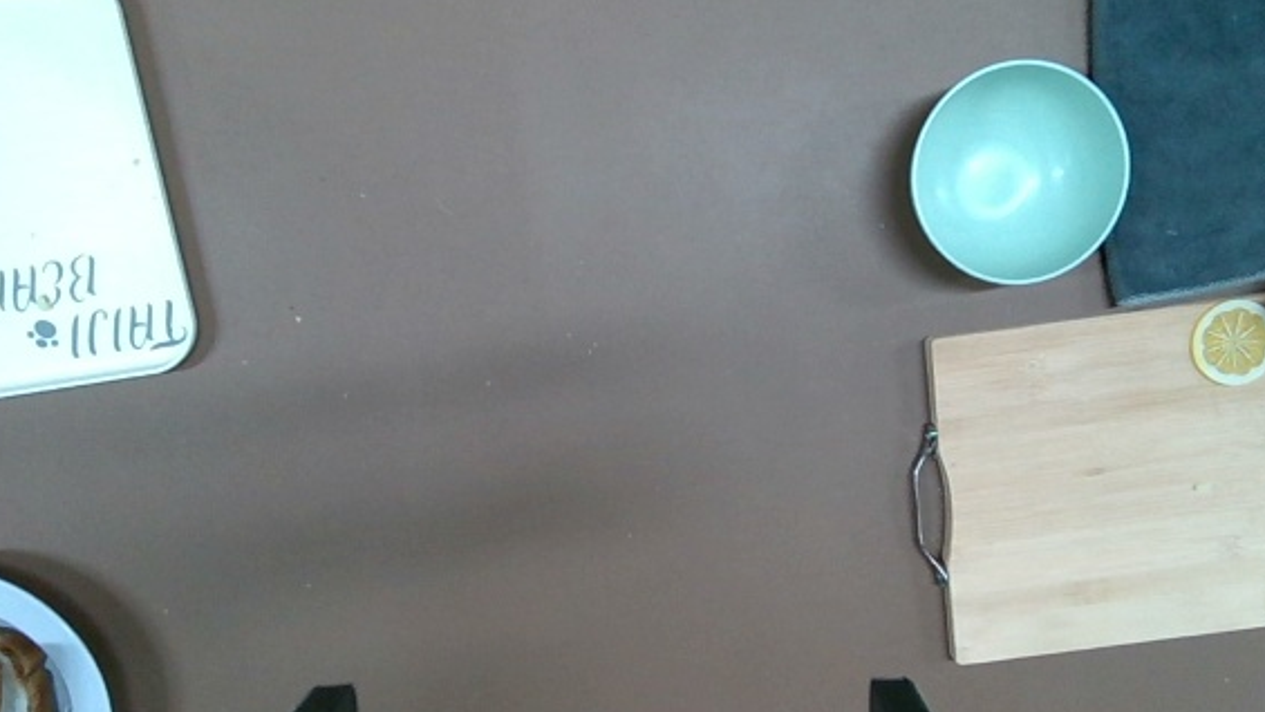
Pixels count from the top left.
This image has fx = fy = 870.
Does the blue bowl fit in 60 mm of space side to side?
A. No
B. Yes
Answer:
A
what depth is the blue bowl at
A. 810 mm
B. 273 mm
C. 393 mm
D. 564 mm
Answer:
D
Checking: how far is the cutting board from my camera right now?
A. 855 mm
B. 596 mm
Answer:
B
